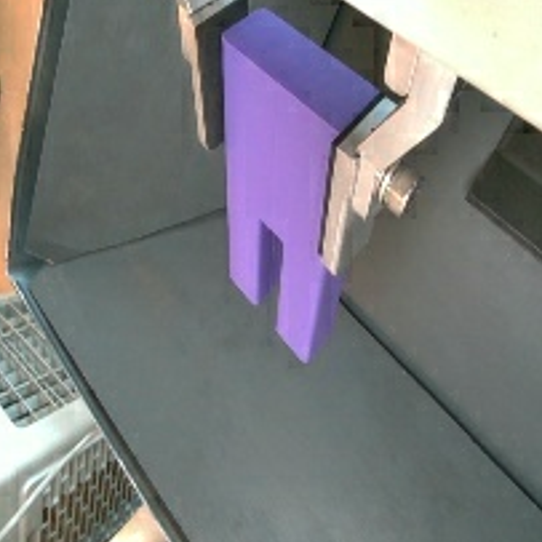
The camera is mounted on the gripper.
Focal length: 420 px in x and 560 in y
Query: What depth would a depth sensor at the camera report for point [521, 4] in millimeters? Just the number.
Result: 62
Query: Is point [230, 412] out past 200mm from the camera? (yes/no)
Result: Yes
Query: What is the distance between the camera and point [409, 367] in millimeters? Just the number.
Result: 368
Query: What is the depth value of point [476, 495] in millimeters? Just the number.
Result: 326
Query: Camera-to-point [356, 190] range in millimeters? Just the number.
Result: 113
